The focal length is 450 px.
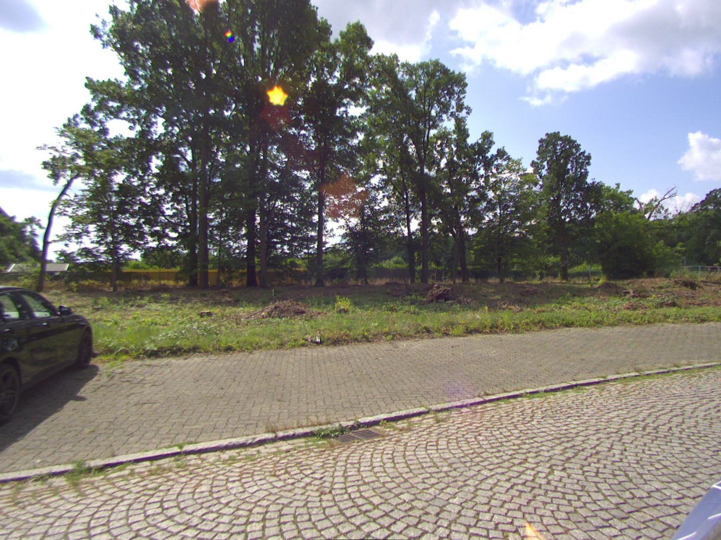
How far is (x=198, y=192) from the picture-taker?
3905 cm

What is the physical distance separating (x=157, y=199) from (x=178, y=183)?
4429 mm

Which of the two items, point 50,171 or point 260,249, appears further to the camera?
point 50,171

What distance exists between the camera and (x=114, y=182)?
3620 centimetres

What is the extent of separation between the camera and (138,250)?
122ft

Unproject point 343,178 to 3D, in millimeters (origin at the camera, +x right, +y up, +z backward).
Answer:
(-1680, 8810, -44766)

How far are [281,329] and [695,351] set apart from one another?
8.92 metres

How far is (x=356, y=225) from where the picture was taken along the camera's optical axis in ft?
147

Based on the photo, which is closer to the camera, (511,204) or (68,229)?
(68,229)

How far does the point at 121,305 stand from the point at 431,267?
1376 inches

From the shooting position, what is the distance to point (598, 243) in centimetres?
6378

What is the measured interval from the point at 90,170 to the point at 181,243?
9.11 meters

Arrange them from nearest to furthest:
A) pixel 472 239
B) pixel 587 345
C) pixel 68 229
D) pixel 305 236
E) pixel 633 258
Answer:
pixel 587 345
pixel 68 229
pixel 305 236
pixel 472 239
pixel 633 258

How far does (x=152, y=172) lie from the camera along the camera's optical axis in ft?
135

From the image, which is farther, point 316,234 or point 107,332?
point 316,234

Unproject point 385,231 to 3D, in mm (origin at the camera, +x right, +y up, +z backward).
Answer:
(2698, 3982, -47993)

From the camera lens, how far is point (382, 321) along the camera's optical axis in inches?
446

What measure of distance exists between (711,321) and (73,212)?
37.7 meters

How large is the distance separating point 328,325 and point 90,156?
2967 centimetres

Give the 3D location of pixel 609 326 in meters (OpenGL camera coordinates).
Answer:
(7.14, -1.57, -12.73)

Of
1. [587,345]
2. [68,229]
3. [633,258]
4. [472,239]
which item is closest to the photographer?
[587,345]

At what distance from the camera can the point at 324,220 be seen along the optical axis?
4038 cm

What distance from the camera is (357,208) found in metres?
42.1
